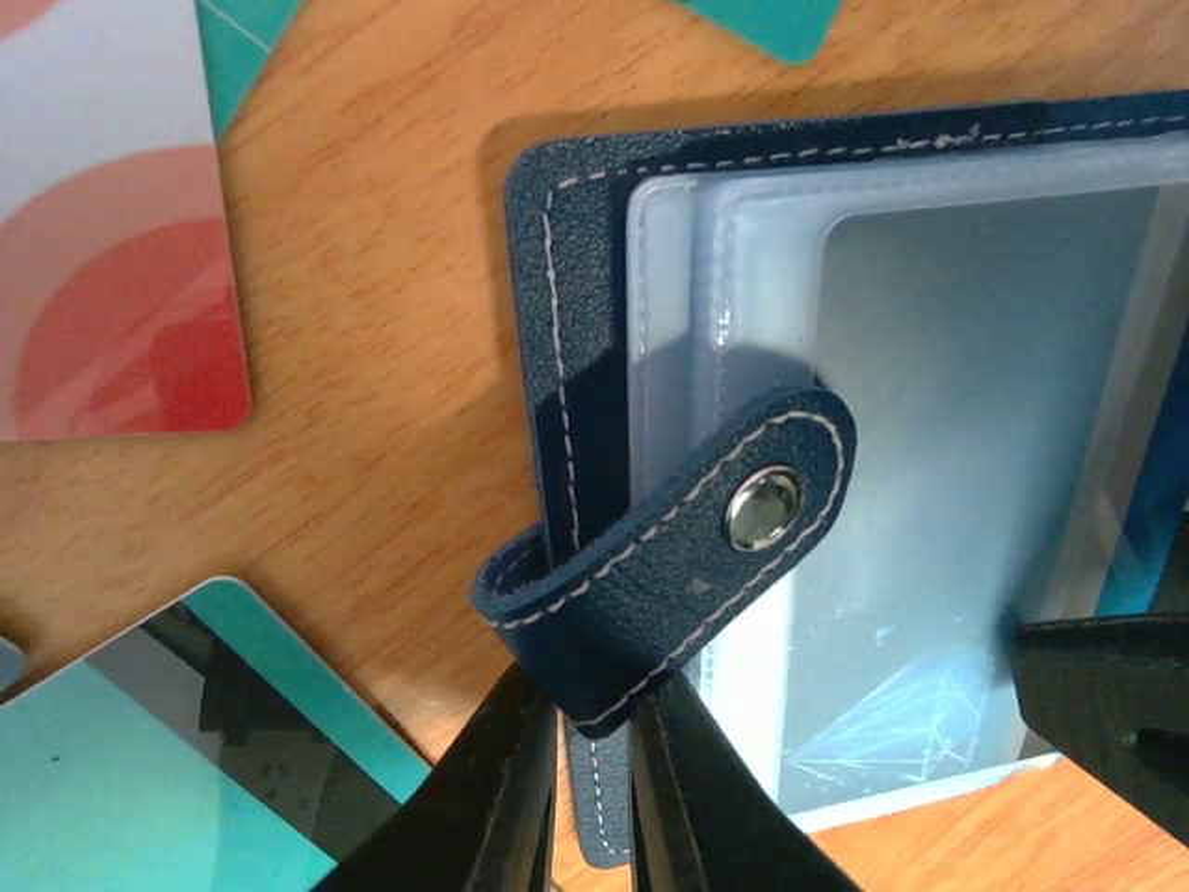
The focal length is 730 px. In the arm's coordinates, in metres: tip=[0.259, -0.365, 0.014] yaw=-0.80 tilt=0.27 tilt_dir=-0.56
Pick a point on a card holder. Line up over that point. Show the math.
Card holder: pixel (571, 190)
Where the gripper would land: (587, 681)
Error right in the image ≈ -0.004 m
Error up in the image ≈ 0.064 m
Image right, in the arm's axes = (cos(yaw), sin(yaw)) = (cos(-0.80), sin(-0.80)) = (0.697, -0.717)
Image up, in the arm's axes = (-sin(yaw), cos(yaw)) = (0.717, 0.697)
Move = error right × image right + error up × image up = -0.004 × (0.697, -0.717) + 0.064 × (0.717, 0.697) = (0.043, 0.047) m
Target = tip + move = (0.259, -0.365) + (0.043, 0.047) = (0.302, -0.318) m
Length of the move = √(0.043² + 0.047²) = 0.064 m
Lined up already (within 0.02 m)? 0.064 ≥ 0.02, so no
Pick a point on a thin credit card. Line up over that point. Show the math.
Thin credit card: pixel (199, 757)
Where the gripper would land: (587, 681)
Error right in the image ≈ -0.049 m
Error up in the image ≈ -0.001 m
Image right, in the arm's axes = (cos(yaw), sin(yaw)) = (cos(-0.80), sin(-0.80)) = (0.697, -0.717)
Image up, in the arm's axes = (-sin(yaw), cos(yaw)) = (0.717, 0.697)
Move = error right × image right + error up × image up = -0.049 × (0.697, -0.717) + (-0.001) × (0.717, 0.697) = (-0.035, 0.034) m
Target = tip + move = (0.259, -0.365) + (-0.035, 0.034) = (0.224, -0.331) m
Length of the move = √((-0.035)² + 0.034²) = 0.049 m
Lined up already (within 0.02 m)? 0.049 ≥ 0.02, so no
